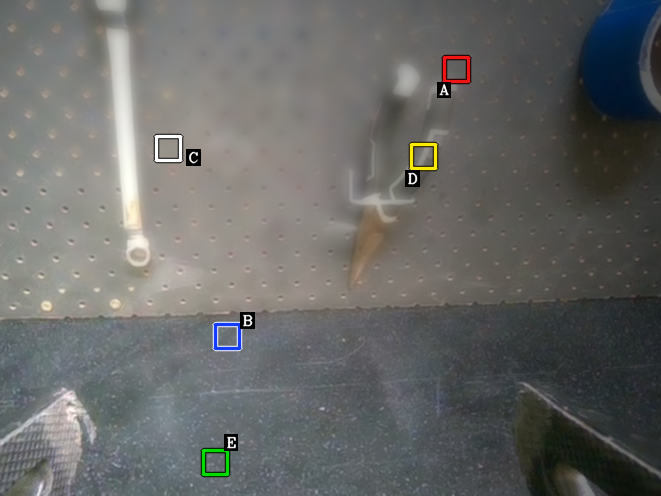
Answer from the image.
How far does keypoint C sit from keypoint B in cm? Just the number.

14.6

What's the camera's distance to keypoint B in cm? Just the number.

33.6

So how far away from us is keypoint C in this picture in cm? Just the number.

30.2

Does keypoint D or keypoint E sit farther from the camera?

keypoint D

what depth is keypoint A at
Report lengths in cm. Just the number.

32.5

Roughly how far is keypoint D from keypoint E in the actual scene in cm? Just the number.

22.2

